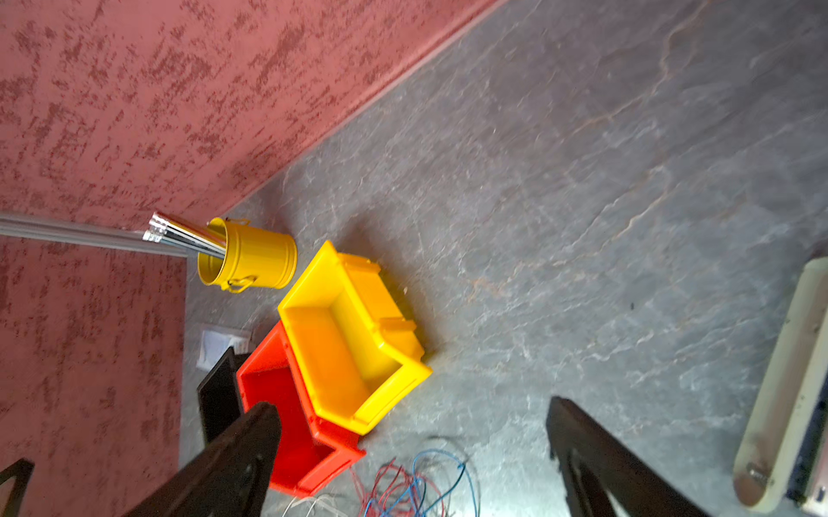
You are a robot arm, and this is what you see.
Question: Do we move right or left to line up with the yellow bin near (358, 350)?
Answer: left

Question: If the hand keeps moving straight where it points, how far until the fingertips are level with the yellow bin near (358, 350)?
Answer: about 0.236 meters

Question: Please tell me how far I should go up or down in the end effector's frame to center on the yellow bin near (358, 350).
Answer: down by 0.201 meters

